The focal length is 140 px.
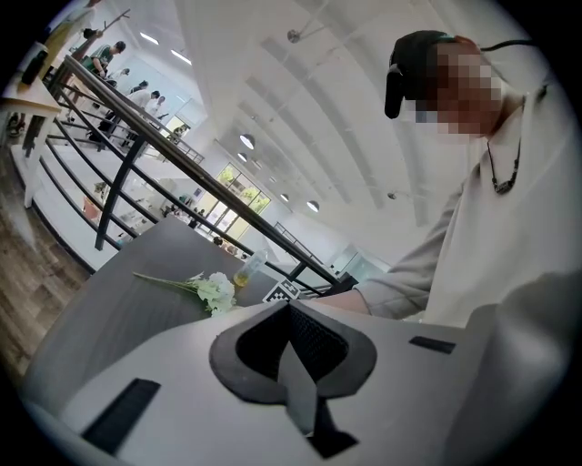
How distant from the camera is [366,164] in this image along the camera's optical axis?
315.1cm

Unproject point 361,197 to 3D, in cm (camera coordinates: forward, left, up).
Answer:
(459.7, -268.3, 126.2)

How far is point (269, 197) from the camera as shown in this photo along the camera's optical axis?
26.083ft

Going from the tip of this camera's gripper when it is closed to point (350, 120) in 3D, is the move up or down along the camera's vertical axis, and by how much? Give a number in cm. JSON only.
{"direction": "up", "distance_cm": 249.5}

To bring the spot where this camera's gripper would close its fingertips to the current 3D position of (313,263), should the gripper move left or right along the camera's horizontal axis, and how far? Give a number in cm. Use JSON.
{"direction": "right", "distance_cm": 21.0}

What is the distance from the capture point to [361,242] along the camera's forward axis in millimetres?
4374

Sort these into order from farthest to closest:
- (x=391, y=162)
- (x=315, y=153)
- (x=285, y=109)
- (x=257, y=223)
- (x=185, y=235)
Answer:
1. (x=315, y=153)
2. (x=285, y=109)
3. (x=391, y=162)
4. (x=257, y=223)
5. (x=185, y=235)

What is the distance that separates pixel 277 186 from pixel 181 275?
7.47m

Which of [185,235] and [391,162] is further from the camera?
[391,162]

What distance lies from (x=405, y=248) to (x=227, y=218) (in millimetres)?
8273

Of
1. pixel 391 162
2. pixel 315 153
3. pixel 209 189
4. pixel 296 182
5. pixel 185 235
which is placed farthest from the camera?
pixel 296 182

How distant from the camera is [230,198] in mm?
739

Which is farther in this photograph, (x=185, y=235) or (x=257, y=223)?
(x=257, y=223)

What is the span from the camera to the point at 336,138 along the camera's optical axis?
3115mm

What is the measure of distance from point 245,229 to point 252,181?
2.88 meters

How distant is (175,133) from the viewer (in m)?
3.24

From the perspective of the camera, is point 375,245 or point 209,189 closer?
point 209,189

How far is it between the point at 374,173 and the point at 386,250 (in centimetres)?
226.1

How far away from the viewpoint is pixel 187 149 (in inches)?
155.63

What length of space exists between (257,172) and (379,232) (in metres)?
6.09

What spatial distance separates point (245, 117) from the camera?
4.28 m

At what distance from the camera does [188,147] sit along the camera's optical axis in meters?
3.92

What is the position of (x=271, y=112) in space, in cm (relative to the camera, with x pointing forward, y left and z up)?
(348.9, 52.4, 377.8)

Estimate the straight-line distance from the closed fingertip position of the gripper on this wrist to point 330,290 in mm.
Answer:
1213

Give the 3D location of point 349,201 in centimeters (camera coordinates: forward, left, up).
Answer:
(541.5, -258.6, 129.7)

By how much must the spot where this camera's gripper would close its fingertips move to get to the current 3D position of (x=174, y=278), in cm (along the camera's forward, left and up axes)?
(21.5, 34.3, -8.1)

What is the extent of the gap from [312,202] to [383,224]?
2.59 m
